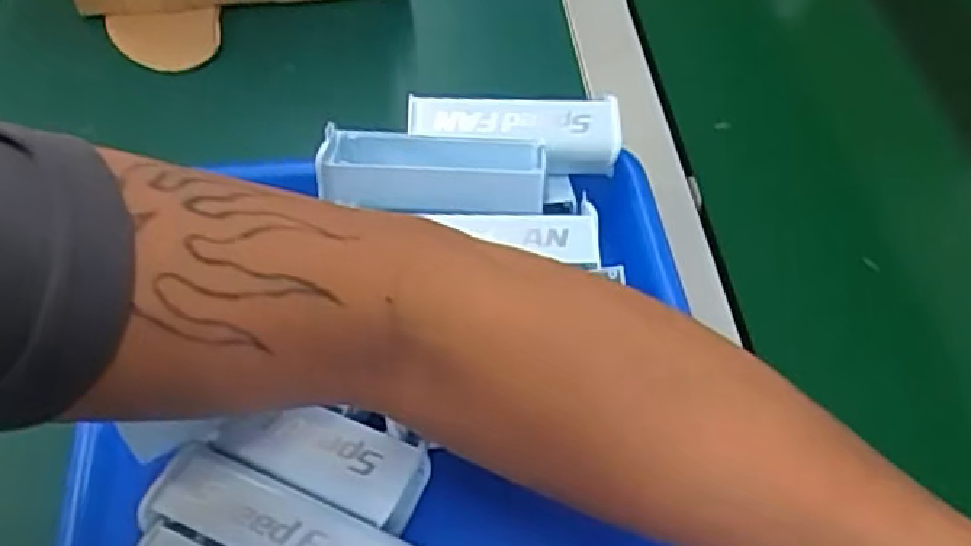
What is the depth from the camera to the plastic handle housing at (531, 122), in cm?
42.6
